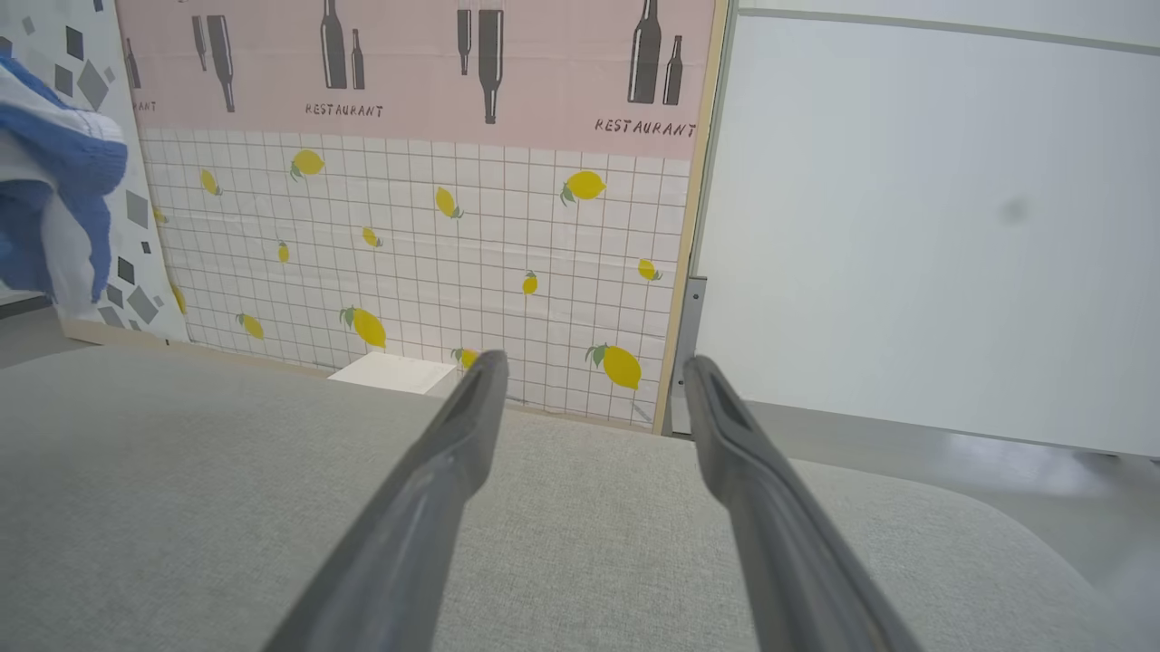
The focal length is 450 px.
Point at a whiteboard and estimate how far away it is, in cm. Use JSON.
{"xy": [928, 263], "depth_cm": 88.1}
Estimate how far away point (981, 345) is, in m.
0.908
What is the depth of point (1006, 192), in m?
0.814
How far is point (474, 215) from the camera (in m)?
0.884
